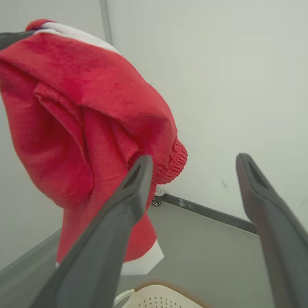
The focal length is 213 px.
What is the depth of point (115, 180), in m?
0.157
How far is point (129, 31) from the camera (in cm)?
74.6
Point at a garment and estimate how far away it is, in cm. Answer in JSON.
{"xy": [80, 106], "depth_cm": 13.7}
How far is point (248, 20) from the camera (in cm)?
54.2
